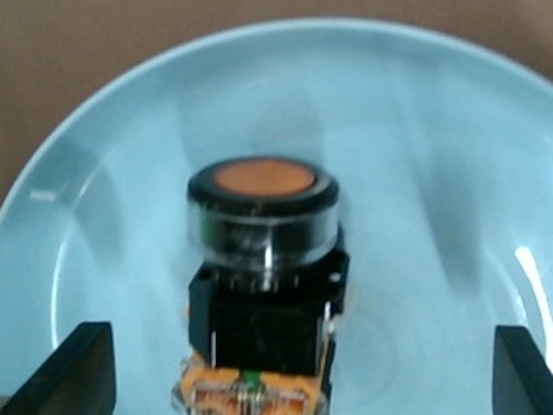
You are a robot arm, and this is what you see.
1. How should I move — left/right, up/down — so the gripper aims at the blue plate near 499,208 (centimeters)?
The offset is 4.9 cm to the right and 3.9 cm up.
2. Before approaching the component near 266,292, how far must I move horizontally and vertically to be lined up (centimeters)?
Translate 0.7 cm to the left and 2.5 cm up.
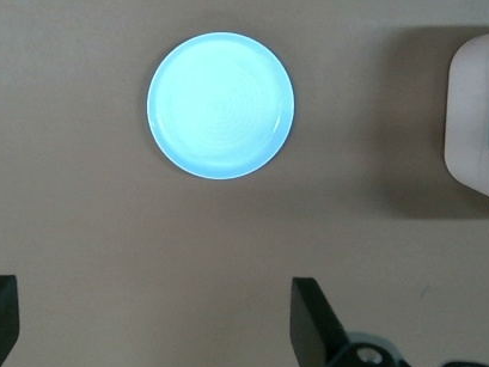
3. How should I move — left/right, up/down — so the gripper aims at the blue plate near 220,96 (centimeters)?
The offset is 5.8 cm to the right and 6.5 cm up.
